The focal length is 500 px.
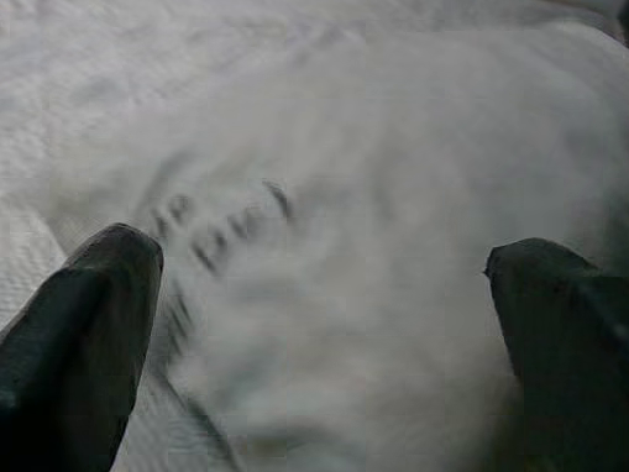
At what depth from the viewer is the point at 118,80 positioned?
0.593m

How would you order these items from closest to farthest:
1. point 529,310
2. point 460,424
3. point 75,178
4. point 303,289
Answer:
point 529,310 → point 460,424 → point 303,289 → point 75,178

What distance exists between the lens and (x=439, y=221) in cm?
24.2

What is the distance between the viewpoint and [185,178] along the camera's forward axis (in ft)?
0.923

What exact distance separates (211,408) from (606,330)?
198 millimetres

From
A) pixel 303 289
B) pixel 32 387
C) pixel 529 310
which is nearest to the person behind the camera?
pixel 32 387

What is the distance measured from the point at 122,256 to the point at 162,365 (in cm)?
23.5

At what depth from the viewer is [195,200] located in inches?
10.64

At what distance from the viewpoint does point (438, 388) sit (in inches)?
7.70

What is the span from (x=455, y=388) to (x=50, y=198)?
0.303 metres

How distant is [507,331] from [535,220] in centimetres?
16.6

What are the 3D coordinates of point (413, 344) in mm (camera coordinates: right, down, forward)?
(39, 43, 204)

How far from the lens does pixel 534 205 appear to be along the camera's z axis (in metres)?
0.257

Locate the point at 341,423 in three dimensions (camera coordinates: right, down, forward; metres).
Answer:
(0.010, 0.072, 0.195)

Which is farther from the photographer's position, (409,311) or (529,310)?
(409,311)

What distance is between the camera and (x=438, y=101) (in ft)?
1.003

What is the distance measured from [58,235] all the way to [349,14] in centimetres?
70.5

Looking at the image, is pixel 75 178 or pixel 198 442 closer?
pixel 198 442

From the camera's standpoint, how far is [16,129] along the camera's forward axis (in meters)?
0.488

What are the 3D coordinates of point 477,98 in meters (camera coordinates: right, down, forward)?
(0.100, -0.085, 0.314)

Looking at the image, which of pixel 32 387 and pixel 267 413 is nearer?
pixel 32 387

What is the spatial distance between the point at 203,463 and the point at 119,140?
0.701 feet

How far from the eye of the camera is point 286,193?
0.826ft
